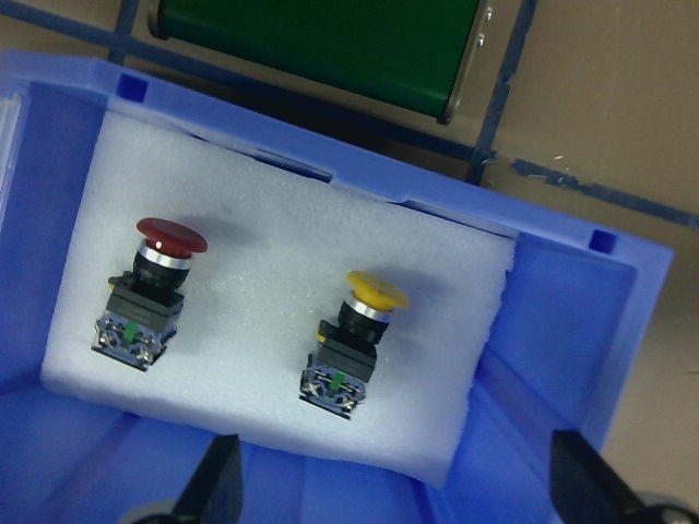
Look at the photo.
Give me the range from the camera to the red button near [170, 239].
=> 27.2 cm
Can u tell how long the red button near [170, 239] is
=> 3.7 cm
